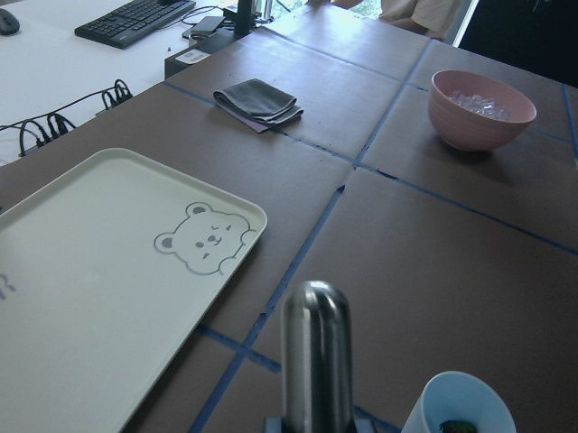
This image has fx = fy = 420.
is the spot at (x=193, y=254) more distant from the lens than the spot at (x=562, y=244)
Write 1 for yes and 0 for no.

0

From the spot at (x=11, y=257), how far is the spot at (x=290, y=69)?

roughly 69.8 centimetres

The spot at (x=290, y=69) — depth?

roughly 95.3 centimetres

Which of the spot at (x=139, y=16) or the spot at (x=11, y=257) is the shorter distance from the camera?

the spot at (x=11, y=257)

The spot at (x=443, y=305) — depth?

roughly 51.4 centimetres

